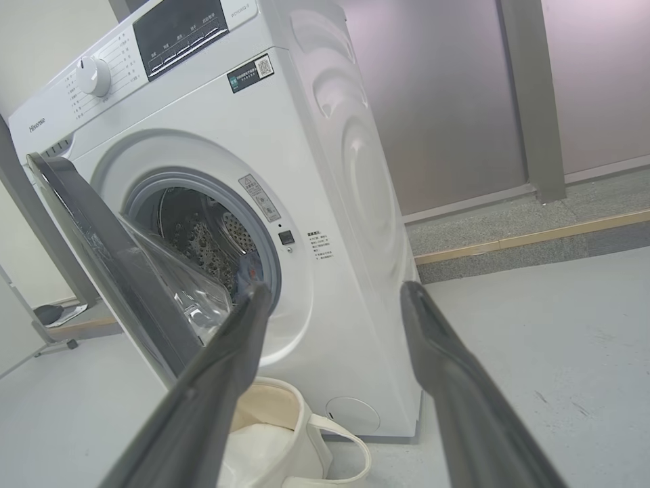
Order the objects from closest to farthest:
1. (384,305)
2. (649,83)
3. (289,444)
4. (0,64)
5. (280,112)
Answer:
1. (280,112)
2. (289,444)
3. (384,305)
4. (649,83)
5. (0,64)

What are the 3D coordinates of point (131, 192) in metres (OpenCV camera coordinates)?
(-0.344, -0.091, 0.599)

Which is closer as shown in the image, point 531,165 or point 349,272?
point 349,272

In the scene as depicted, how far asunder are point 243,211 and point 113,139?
246 mm

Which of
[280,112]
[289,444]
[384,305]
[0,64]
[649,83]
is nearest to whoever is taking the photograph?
[280,112]

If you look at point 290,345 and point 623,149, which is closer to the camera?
point 290,345

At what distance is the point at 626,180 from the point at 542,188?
261mm

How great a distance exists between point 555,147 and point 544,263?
39.7cm

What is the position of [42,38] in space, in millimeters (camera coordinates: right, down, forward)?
(-1202, -875, 1391)

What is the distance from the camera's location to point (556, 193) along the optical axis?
1.12 meters

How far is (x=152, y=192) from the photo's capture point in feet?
1.92

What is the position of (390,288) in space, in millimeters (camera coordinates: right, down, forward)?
(126, 86, 649)

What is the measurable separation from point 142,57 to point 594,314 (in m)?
1.06

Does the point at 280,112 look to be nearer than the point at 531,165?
Yes

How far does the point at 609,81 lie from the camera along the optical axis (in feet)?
3.29

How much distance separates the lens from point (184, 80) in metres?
0.47

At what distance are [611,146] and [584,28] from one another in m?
0.39

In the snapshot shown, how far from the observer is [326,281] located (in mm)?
523

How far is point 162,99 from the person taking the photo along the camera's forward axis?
1.616 feet

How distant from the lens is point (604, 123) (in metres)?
1.05

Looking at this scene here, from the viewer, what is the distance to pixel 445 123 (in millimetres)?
1185

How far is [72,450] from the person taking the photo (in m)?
1.02

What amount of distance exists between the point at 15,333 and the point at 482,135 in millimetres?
2438
